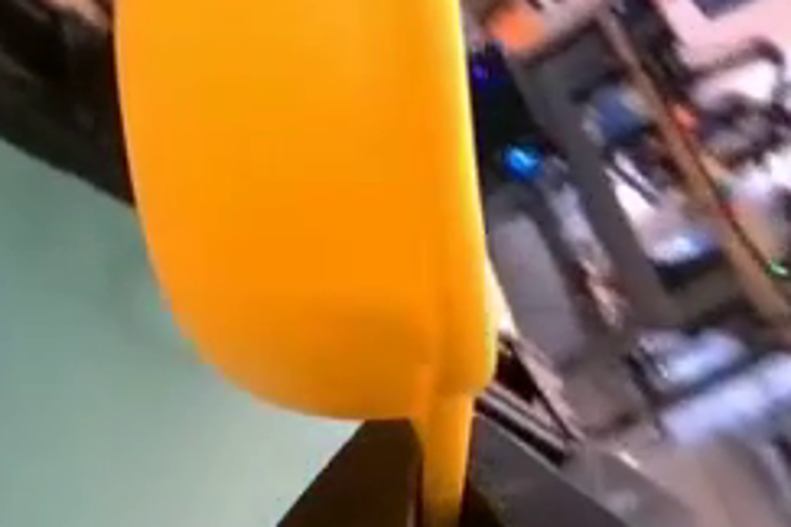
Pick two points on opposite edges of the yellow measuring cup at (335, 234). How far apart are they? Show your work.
Real size ≈ 2.8 cm
Endpoints: (150, 260), (479, 215)
Size in the image = √((479 - 150)² + (260 - 215)²) = 332 px
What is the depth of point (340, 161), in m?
0.081
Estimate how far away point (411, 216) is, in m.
0.081
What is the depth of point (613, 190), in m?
3.265
